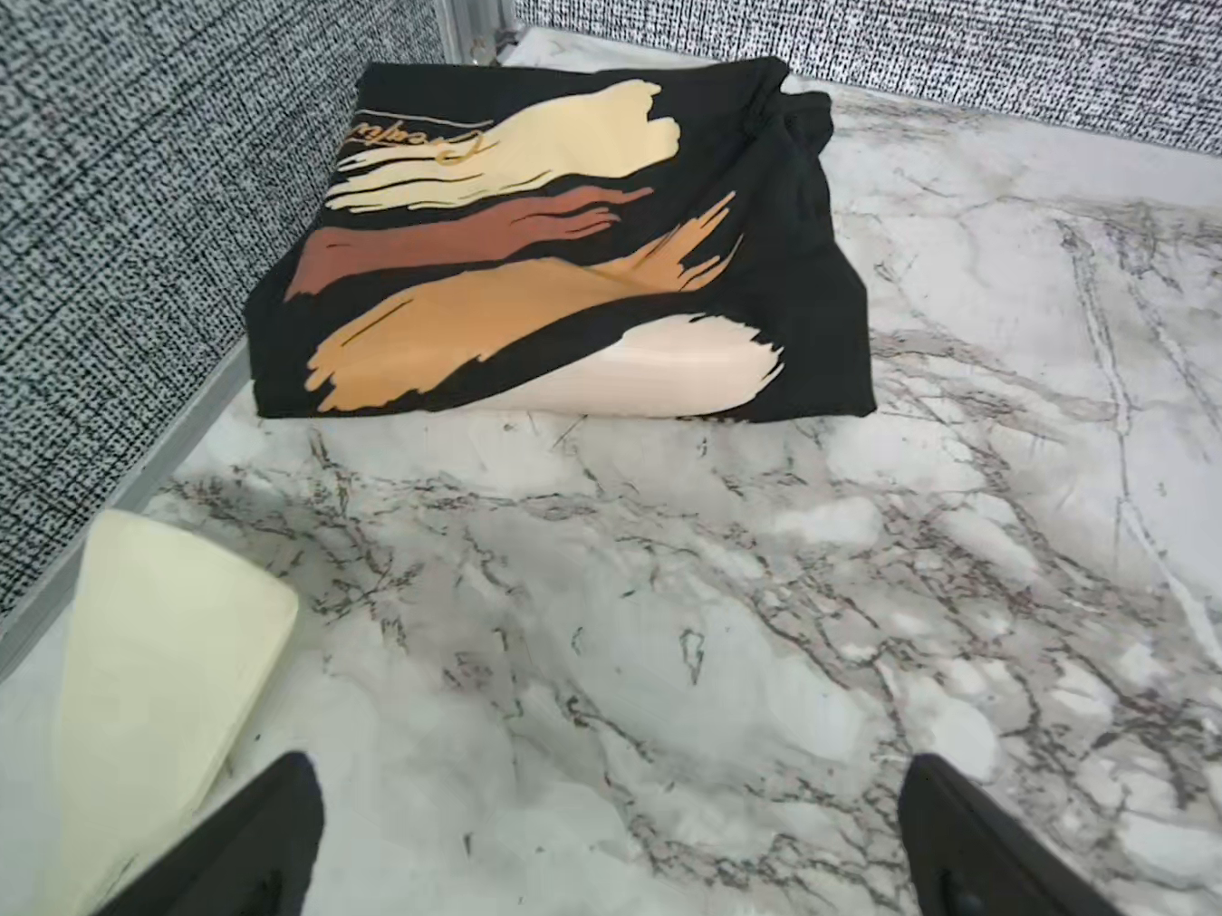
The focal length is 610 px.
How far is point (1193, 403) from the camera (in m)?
0.251
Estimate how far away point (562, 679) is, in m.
0.200
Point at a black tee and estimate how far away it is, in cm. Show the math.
Pixel: (562, 249)
Edge pixels: (292, 248), (836, 239)
Apparent size = √((836 − 292)² + (248 − 239)²) = 544 px
True size ≈ 24.5 cm
Distance = focal length × true size / apparent size = 610 × 24.5 / 544 = 27.5 cm
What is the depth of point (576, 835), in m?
0.179
